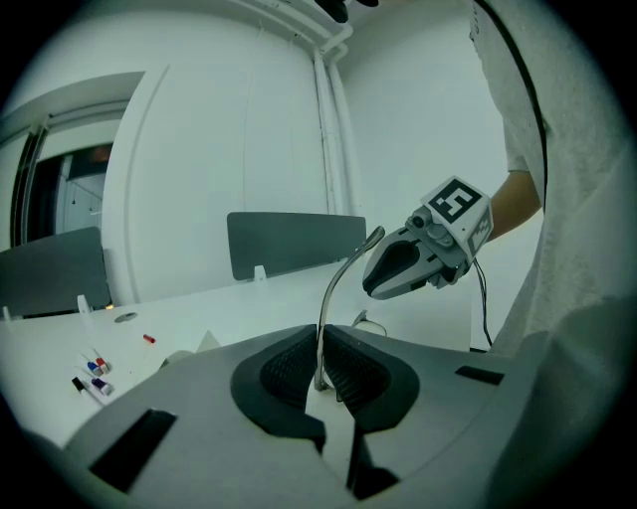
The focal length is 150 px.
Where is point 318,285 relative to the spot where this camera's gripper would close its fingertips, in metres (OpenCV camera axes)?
(-0.008, 0.045, 0.338)

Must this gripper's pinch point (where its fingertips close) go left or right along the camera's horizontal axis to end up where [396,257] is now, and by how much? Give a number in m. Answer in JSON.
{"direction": "right", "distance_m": 0.112}

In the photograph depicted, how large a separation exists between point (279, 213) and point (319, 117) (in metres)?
0.89

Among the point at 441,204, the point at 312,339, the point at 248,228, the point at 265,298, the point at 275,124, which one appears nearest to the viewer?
the point at 312,339

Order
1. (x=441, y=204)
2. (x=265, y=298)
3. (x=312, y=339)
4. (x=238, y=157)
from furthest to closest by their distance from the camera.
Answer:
(x=238, y=157)
(x=265, y=298)
(x=441, y=204)
(x=312, y=339)

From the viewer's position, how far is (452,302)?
243mm

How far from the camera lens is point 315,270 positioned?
0.65 metres

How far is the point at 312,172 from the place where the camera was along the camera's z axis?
843 mm

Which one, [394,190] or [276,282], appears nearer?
[276,282]

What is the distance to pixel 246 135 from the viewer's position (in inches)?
22.49

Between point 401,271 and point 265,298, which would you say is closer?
point 401,271

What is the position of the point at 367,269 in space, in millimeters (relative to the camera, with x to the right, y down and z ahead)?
(73, 25, 218)

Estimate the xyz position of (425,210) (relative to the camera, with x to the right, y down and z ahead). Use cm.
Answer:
(14.7, -6.0, 17.8)

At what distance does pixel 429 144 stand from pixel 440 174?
0.777ft

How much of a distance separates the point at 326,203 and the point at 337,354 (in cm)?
92.8

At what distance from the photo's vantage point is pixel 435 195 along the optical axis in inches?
6.64

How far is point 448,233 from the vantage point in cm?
15.5

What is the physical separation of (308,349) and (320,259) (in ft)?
2.11

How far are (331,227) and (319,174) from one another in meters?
0.39

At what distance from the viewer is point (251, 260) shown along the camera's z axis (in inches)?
20.21

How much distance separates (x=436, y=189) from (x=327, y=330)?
0.741ft

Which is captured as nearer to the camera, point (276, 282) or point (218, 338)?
point (218, 338)

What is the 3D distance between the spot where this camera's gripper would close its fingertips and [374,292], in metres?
0.11

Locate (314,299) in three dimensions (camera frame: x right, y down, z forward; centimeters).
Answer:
(-1.2, 11.1, 35.0)

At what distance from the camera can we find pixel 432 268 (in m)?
0.16

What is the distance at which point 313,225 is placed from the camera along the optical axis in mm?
687

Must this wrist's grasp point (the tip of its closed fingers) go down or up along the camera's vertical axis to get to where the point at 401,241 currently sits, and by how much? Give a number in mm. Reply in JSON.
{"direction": "up", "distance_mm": 72}
